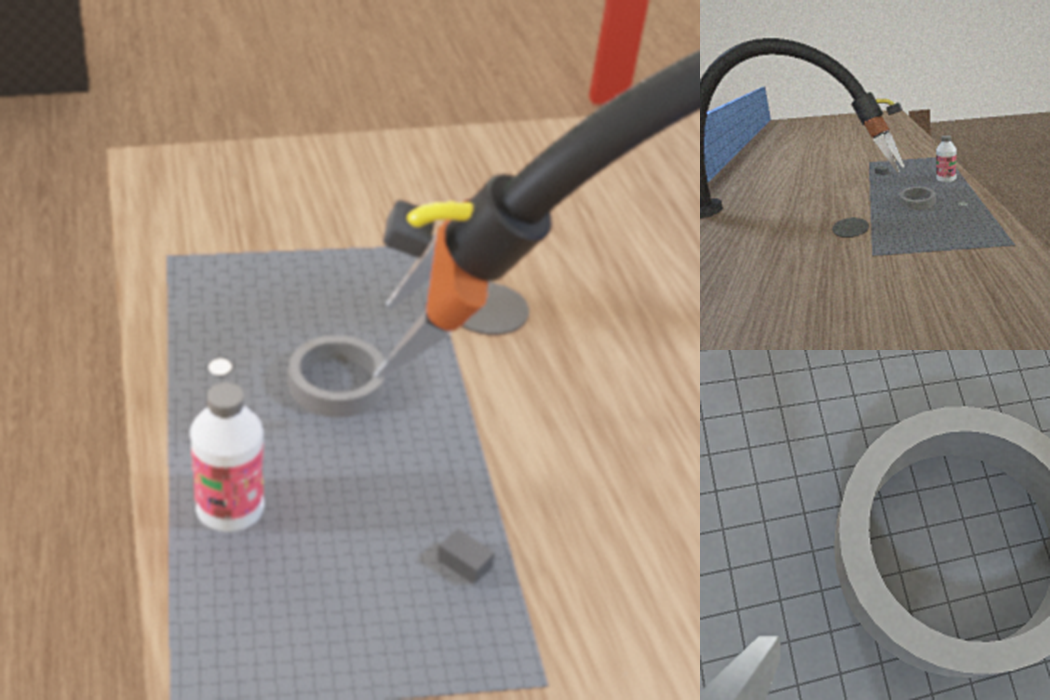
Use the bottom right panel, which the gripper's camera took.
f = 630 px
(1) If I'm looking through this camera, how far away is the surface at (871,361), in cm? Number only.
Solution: 25.8
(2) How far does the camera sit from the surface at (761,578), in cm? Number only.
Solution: 22.8
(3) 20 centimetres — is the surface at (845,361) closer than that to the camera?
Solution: no
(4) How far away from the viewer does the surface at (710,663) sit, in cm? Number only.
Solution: 21.8
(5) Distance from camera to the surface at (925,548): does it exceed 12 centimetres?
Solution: yes
